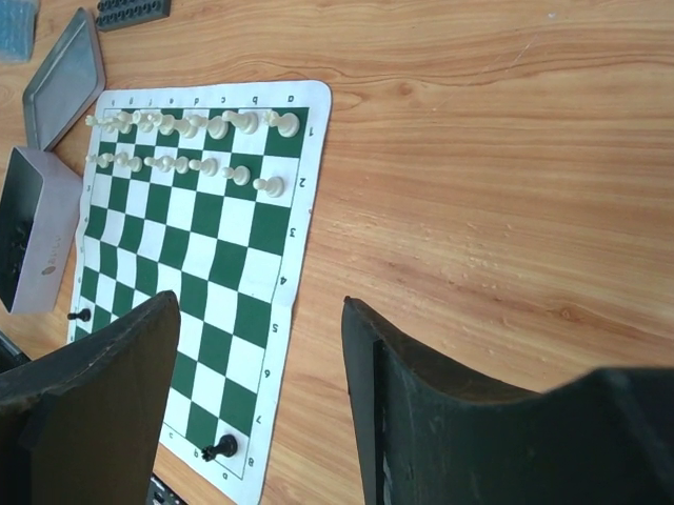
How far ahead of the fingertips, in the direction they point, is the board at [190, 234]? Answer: 19.3 centimetres
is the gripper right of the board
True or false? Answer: True
